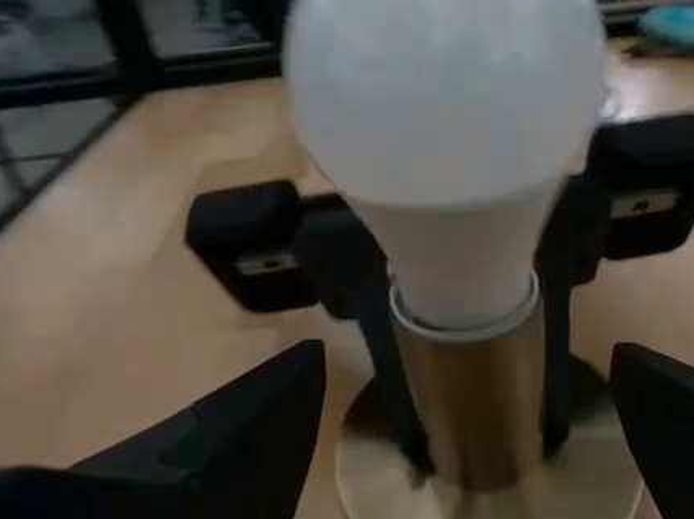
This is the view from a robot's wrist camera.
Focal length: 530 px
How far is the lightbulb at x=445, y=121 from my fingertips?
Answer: 49 mm
